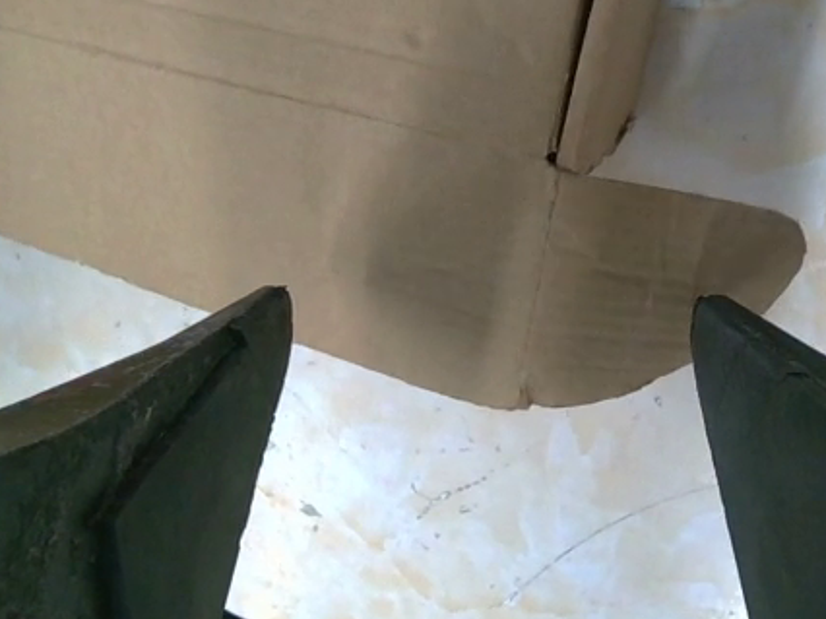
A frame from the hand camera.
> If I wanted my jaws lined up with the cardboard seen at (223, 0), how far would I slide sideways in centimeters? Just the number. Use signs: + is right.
-5.2
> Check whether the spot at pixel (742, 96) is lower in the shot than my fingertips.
no
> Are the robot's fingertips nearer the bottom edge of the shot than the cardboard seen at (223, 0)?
yes
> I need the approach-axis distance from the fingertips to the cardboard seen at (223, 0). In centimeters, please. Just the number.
5.0
